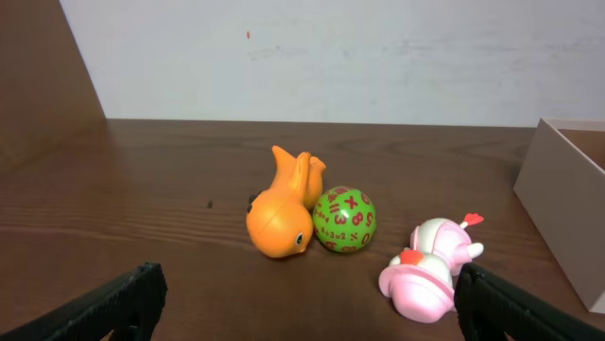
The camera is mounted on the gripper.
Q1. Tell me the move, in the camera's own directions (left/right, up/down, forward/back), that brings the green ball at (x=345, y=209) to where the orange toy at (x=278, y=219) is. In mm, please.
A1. left by 64, down by 9, back by 1

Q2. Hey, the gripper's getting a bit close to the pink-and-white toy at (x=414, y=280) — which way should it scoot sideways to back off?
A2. left

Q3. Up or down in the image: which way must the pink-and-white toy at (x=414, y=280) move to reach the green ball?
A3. up

